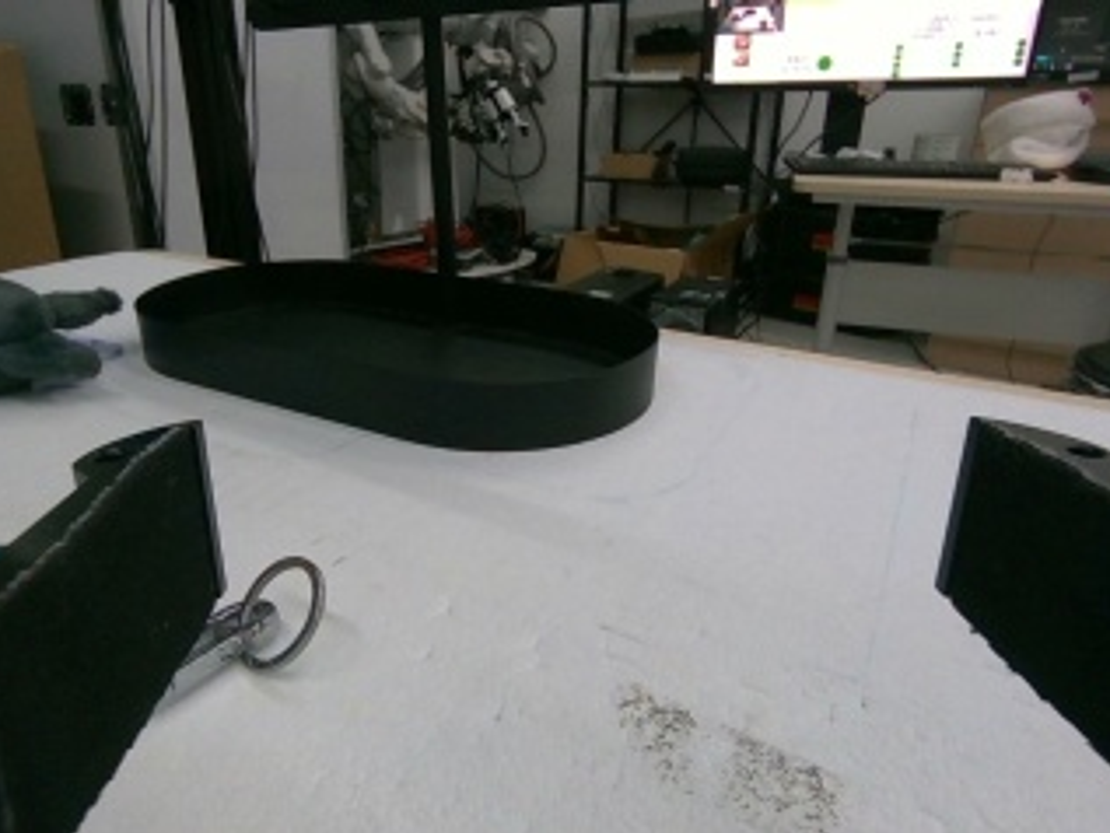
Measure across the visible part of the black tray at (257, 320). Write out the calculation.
Actual span ≈ 25.5 cm
Edges: (142, 322), (653, 387)
Apparent span = √((653 − 142)² + (387 − 322)²) = 515 px
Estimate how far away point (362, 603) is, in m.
0.218
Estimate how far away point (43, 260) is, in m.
2.045
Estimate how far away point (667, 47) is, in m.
2.956
